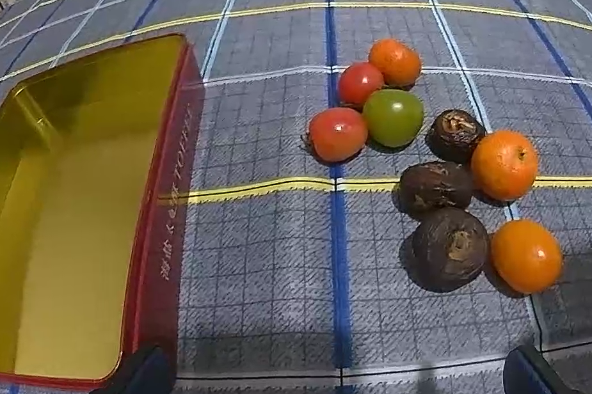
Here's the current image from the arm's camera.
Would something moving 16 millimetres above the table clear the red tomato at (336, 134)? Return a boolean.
False
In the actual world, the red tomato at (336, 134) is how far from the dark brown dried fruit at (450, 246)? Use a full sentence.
A string stretched from the red tomato at (336, 134) to the dark brown dried fruit at (450, 246) would measure 91 millimetres.
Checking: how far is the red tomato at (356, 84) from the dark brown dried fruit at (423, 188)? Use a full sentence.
The segment joining the red tomato at (356, 84) and the dark brown dried fruit at (423, 188) has a length of 91 millimetres.
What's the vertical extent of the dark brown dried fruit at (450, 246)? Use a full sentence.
In this pose, the height of the dark brown dried fruit at (450, 246) is 31 millimetres.
